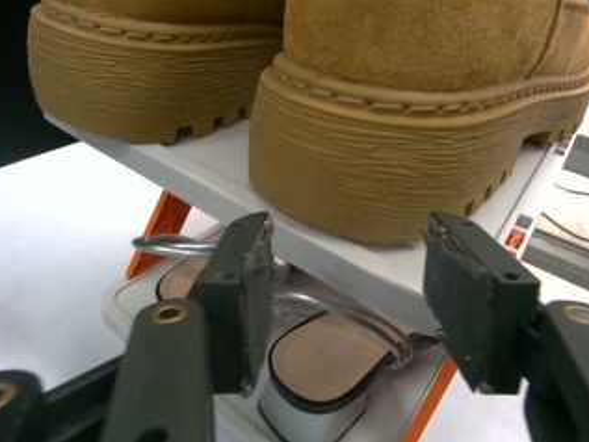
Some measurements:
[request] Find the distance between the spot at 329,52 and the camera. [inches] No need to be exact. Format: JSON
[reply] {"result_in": 5}
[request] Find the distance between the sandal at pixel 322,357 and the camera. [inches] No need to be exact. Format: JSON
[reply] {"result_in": 9}
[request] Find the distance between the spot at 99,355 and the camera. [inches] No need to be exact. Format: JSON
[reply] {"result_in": 11}
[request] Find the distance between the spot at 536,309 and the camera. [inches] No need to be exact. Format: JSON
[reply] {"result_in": 3}
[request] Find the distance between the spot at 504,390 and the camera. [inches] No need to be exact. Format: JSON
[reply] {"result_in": 3}
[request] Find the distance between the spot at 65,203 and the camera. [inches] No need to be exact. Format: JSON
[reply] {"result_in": 17}
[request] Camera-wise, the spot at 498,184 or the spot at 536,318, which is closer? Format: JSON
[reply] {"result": "spot at 536,318"}
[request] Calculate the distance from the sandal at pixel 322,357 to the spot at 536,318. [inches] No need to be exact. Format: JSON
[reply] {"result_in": 7}
